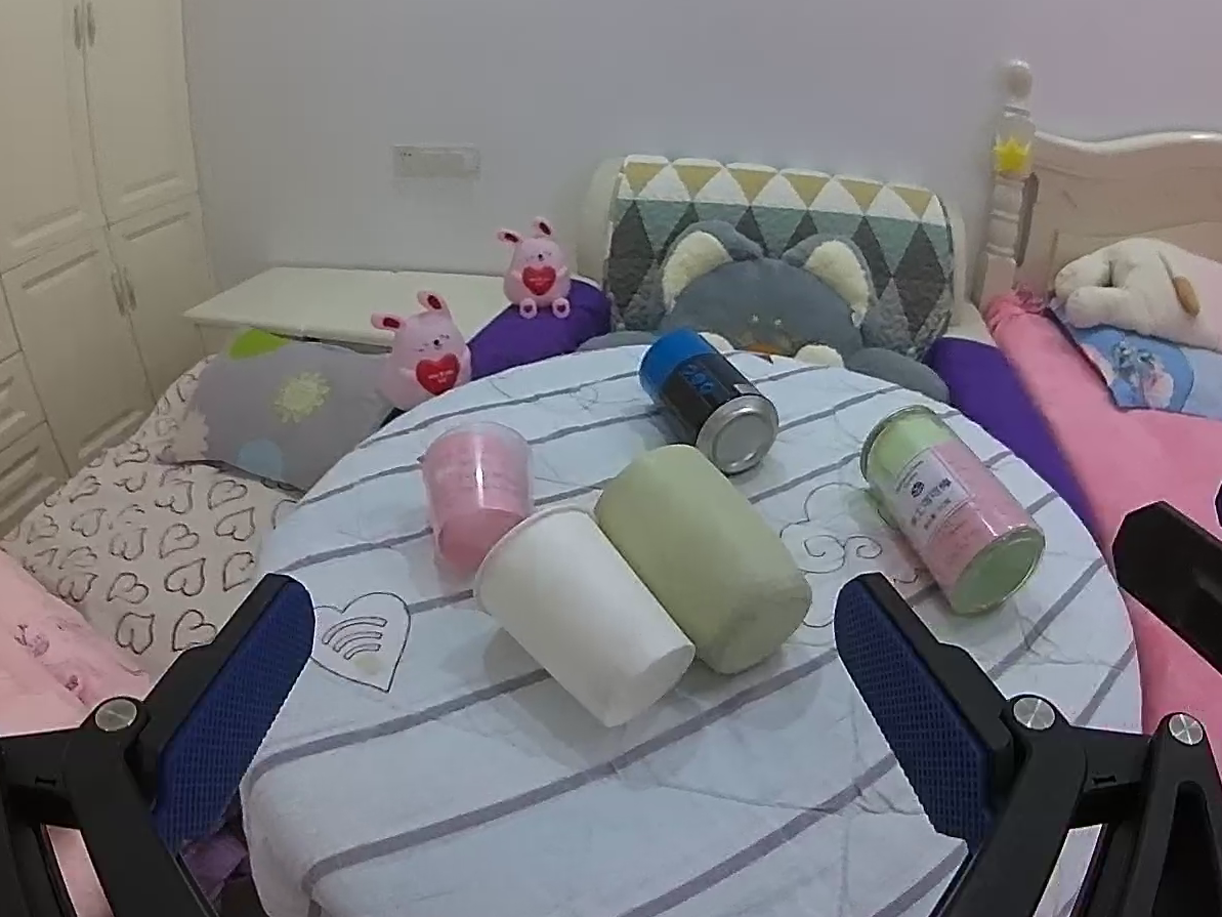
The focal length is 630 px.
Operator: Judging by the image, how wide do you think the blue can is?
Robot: 6.1 centimeters.
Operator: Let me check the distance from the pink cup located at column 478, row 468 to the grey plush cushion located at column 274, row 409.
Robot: 94.1 centimeters.
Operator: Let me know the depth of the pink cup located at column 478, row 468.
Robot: 34.4 centimeters.
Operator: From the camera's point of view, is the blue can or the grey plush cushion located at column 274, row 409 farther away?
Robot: The grey plush cushion.
